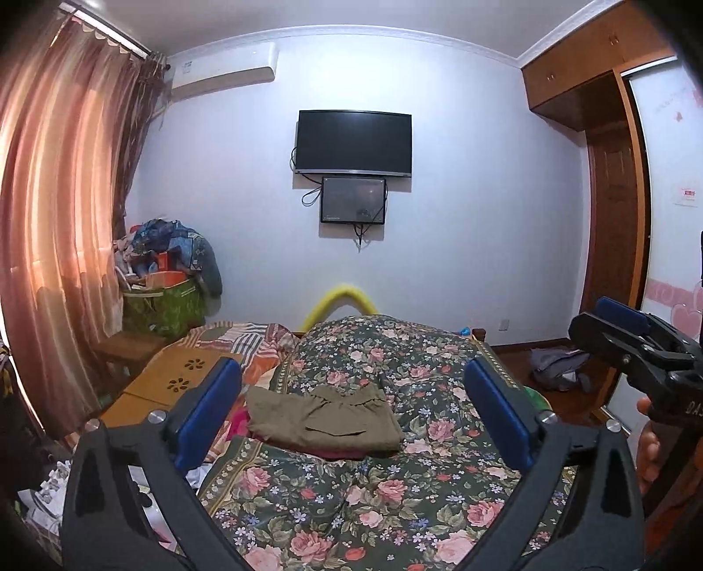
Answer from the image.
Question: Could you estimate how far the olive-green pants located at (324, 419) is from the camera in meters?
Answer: 0.50m

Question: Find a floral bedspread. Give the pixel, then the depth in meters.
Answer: (394, 506), 0.30m

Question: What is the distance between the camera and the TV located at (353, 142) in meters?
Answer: 1.52m

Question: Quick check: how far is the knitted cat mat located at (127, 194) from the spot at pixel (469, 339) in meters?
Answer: This image doesn't seem to have a knitted cat mat in it.

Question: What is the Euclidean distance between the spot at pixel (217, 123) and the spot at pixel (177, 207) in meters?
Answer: 0.68m

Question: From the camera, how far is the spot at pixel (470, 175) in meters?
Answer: 1.65m

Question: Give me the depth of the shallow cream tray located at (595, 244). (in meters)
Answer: I'd need a view that shows the shallow cream tray, and this one doesn't.

